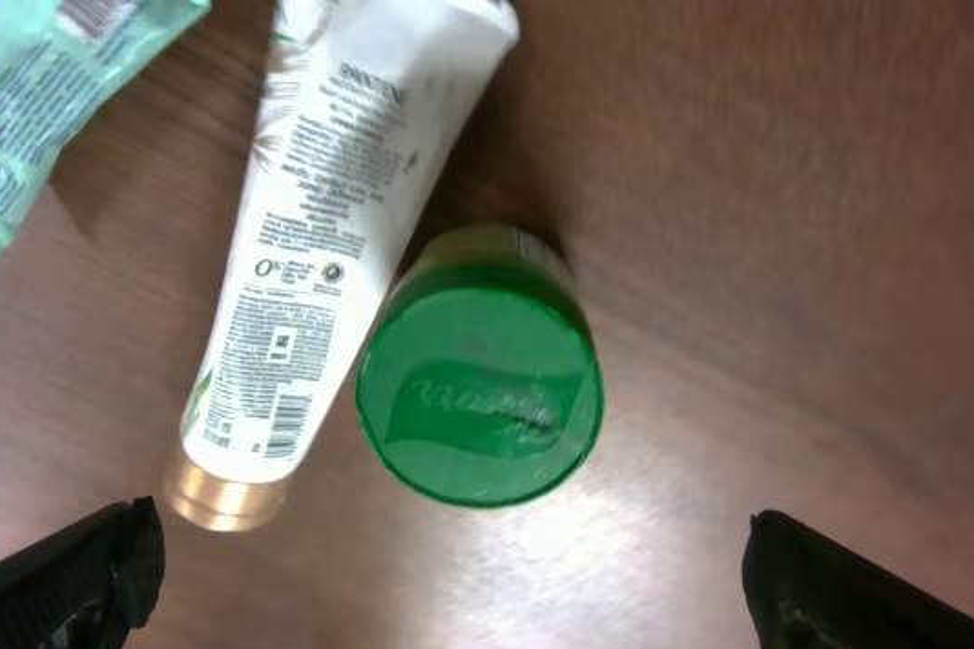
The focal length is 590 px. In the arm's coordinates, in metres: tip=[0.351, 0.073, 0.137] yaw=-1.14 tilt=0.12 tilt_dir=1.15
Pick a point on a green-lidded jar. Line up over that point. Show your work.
Green-lidded jar: pixel (482, 398)
Where the gripper would land: (457, 379)
Gap right in the picture ≈ 0.006 m
Gap up in the picture ≈ -0.005 m
Picture right, in the arm's axes = (cos(yaw), sin(yaw)) = (cos(-1.14), sin(-1.14)) = (0.418, -0.909)
Picture up, in the arm's axes = (-sin(yaw), cos(yaw)) = (0.909, 0.418)
Move = gap right × picture right + gap up × picture up = 0.006 × (0.418, -0.909) + (-0.005) × (0.909, 0.418) = (-0.002, -0.008) m
Target = tip + move = (0.351, 0.073) + (-0.002, -0.008) = (0.349, 0.065) m
Length of the move = √((-0.002)² + (-0.008)²) = 0.008 m
Already lined up (within 0.02 m)? 0.008 < 0.02, so yes
